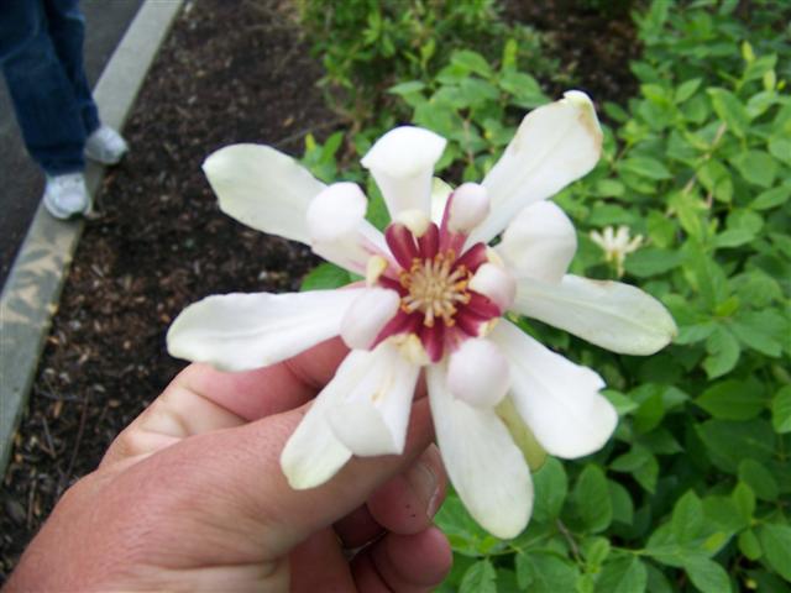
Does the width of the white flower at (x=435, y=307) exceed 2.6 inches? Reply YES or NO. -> YES
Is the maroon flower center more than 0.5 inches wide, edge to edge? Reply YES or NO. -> YES
